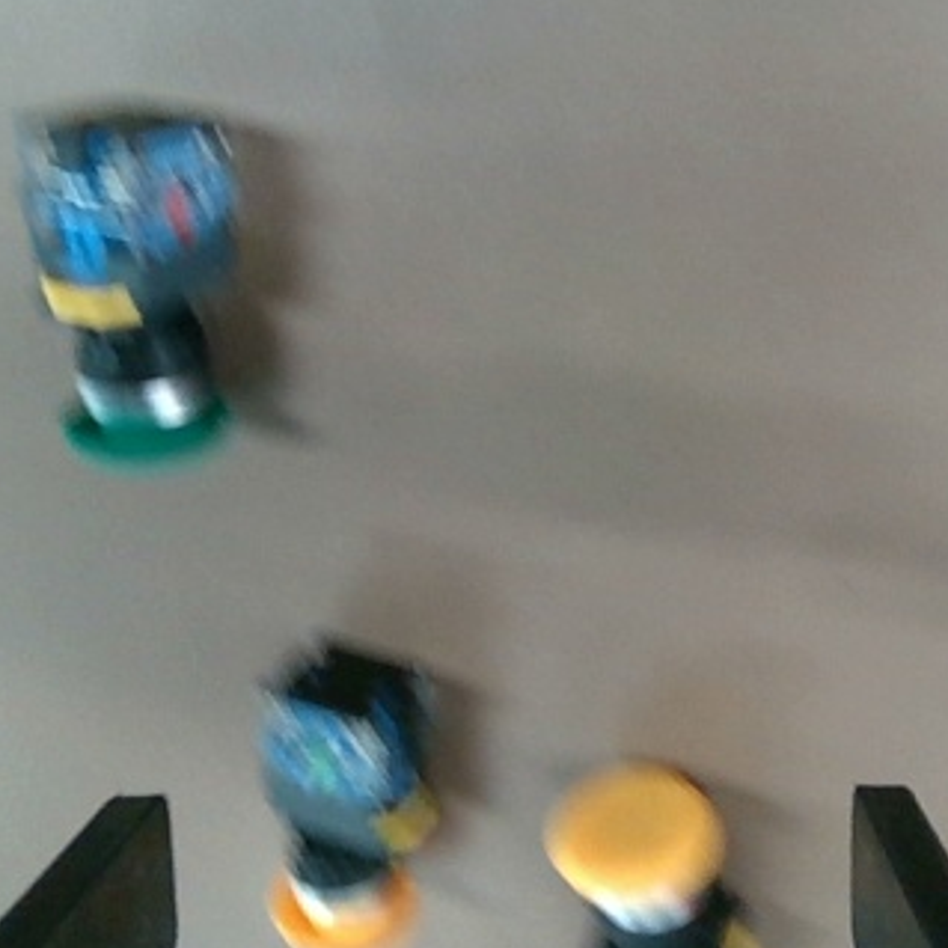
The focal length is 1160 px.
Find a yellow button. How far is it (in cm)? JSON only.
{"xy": [637, 842], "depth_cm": 26.8}
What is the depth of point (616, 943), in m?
0.275
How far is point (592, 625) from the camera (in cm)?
27.7
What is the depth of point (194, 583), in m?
0.319
